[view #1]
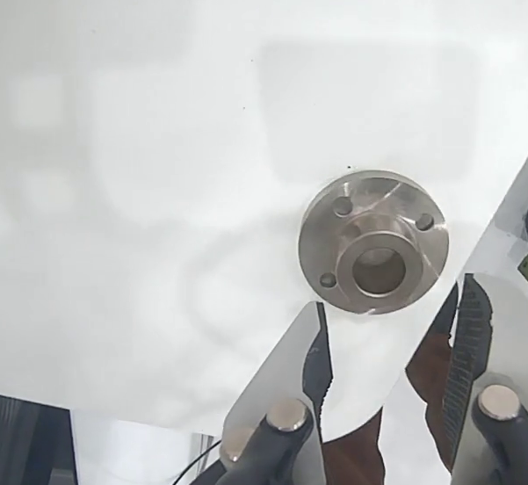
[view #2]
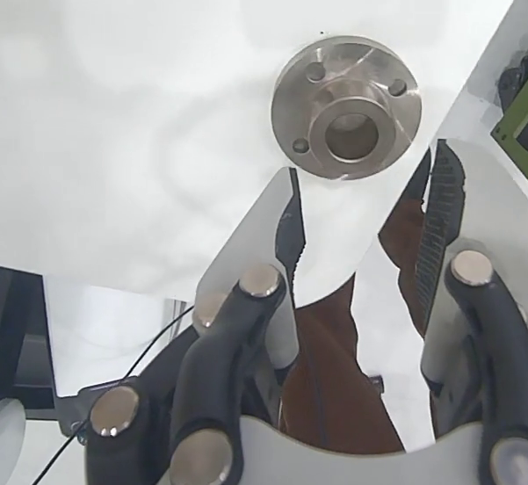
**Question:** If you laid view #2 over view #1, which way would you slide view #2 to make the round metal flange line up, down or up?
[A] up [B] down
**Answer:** B

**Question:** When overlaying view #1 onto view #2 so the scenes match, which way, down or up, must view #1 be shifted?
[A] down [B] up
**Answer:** B

